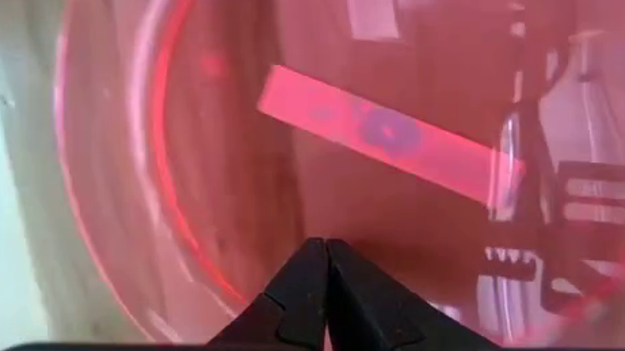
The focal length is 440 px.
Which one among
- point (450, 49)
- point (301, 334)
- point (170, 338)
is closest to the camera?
point (301, 334)

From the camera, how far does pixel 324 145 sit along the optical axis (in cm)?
10.8

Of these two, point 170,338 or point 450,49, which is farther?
point 170,338

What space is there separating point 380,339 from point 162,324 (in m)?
0.087

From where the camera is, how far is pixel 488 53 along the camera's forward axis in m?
0.099

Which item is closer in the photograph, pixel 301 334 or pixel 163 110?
pixel 301 334

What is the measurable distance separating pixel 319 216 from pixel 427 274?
30 millimetres

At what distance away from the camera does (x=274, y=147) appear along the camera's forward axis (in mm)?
111

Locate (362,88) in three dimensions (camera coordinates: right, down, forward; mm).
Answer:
(12, -20, 105)

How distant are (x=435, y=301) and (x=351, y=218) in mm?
29

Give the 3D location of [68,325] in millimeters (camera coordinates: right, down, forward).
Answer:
(-77, 48, 133)

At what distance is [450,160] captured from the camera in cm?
10.4

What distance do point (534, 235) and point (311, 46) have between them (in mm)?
68

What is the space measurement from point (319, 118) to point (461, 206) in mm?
40

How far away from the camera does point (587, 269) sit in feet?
0.337

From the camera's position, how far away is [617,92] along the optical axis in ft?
0.317

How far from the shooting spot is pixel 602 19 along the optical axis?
0.095 metres

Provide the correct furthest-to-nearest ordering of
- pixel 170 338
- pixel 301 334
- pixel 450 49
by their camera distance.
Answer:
1. pixel 170 338
2. pixel 450 49
3. pixel 301 334

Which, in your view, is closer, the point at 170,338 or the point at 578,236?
the point at 578,236

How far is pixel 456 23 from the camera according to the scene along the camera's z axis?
0.099 meters

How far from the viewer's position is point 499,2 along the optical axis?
0.097 meters

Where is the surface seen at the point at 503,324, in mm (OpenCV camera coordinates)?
(46, 36, 108)

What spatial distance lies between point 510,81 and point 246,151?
0.064 meters
